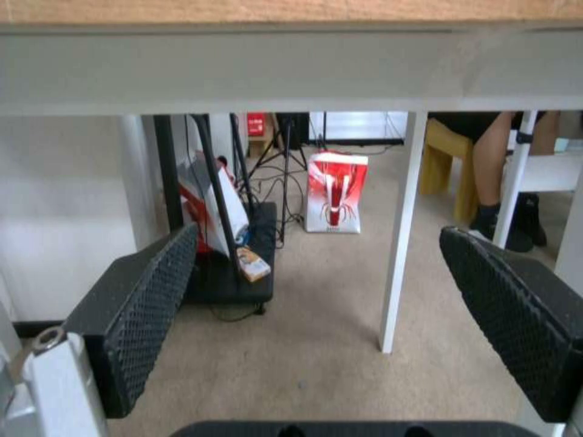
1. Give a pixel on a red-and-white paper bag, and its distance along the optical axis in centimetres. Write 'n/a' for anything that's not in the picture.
(335, 191), 146 centimeters
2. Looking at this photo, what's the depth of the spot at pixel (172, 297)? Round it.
9 centimeters.
